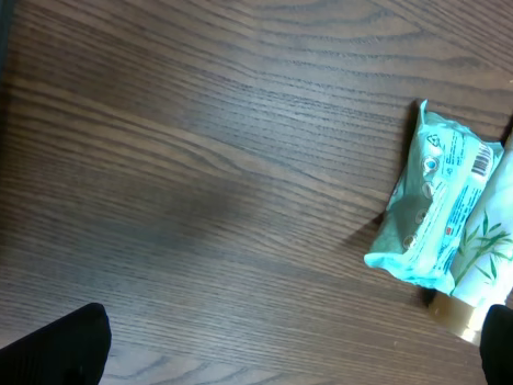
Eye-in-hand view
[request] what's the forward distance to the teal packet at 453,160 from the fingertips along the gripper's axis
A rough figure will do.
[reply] approximately 0.16 m
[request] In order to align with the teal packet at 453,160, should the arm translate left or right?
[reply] right
